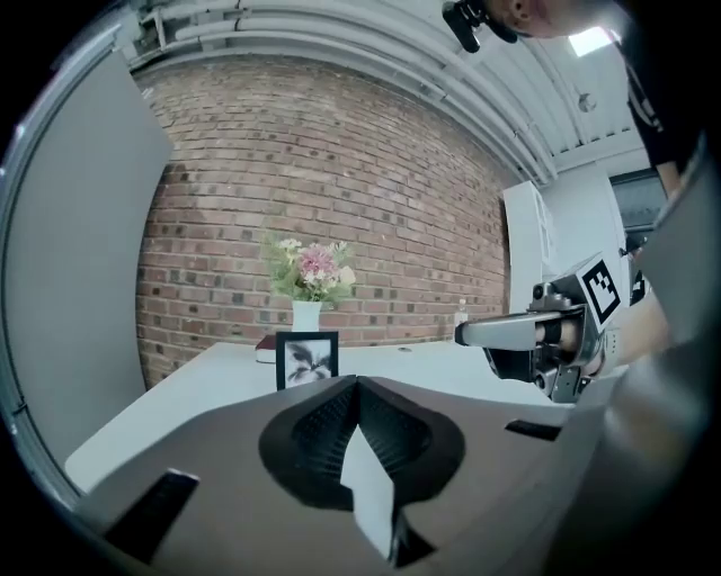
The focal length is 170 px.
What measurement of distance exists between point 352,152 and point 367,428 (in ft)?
3.152

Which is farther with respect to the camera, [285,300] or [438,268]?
[438,268]

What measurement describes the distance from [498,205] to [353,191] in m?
1.347

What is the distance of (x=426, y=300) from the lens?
83.7 centimetres

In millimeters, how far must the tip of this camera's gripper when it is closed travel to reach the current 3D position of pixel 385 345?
660

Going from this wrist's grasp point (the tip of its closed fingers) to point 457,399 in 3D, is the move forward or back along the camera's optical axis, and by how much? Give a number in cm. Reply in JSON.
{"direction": "back", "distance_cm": 4.9}

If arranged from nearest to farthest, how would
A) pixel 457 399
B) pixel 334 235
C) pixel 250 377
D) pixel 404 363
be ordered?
pixel 457 399
pixel 250 377
pixel 404 363
pixel 334 235

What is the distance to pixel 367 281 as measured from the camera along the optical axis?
2.376 ft

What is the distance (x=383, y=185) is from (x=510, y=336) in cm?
83.4

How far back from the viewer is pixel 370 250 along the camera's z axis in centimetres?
72.9

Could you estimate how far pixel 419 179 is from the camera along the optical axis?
84.0 cm

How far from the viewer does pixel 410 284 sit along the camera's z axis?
0.802m

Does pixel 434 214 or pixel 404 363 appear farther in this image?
pixel 434 214

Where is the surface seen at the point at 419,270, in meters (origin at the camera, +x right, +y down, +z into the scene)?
(0.295, -0.075, 0.823)

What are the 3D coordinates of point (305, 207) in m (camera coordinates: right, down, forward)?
(-0.222, -0.316, 0.634)

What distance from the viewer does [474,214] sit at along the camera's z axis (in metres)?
1.013

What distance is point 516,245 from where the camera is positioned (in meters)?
1.039

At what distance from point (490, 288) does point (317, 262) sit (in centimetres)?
129.2

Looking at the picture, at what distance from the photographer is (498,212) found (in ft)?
3.787

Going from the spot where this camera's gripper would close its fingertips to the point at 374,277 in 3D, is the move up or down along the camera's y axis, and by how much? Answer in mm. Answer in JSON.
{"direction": "up", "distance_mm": 89}

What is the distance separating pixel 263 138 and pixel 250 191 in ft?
0.941

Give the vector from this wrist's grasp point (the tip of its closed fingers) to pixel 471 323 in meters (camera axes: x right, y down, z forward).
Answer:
(0.105, -0.014, 0.044)

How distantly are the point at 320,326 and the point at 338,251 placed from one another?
0.434 metres

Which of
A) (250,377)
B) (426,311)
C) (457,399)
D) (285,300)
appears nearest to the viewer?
(457,399)

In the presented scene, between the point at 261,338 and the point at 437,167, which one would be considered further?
the point at 437,167

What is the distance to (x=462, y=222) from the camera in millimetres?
956

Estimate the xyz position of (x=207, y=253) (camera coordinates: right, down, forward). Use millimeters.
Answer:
(-573, -119, 504)
